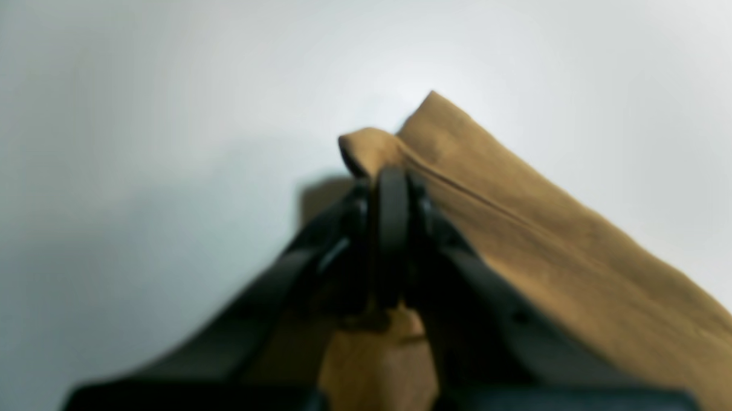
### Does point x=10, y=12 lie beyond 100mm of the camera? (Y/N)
Y

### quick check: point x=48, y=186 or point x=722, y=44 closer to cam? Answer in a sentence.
Point x=48, y=186 is closer.

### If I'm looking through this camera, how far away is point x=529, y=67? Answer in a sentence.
I'd estimate 174mm.

